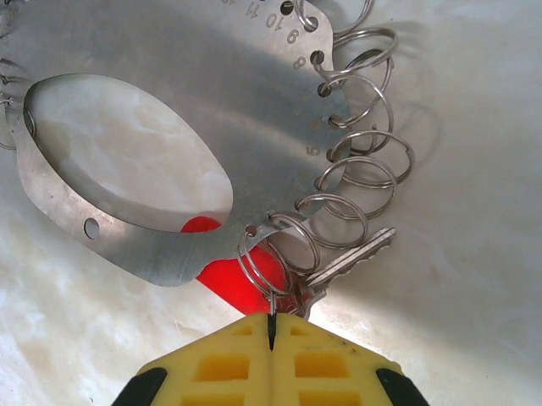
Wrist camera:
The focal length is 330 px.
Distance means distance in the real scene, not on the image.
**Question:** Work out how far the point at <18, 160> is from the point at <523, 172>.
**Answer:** 8.0 in

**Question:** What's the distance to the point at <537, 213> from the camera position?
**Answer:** 3.5 in

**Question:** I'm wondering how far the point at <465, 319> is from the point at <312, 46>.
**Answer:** 3.7 in

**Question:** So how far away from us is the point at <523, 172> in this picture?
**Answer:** 3.5 in

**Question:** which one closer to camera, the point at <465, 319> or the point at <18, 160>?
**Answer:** The point at <465, 319>

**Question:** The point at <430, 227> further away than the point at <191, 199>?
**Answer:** No

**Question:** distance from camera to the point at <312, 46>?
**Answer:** 3.8 in

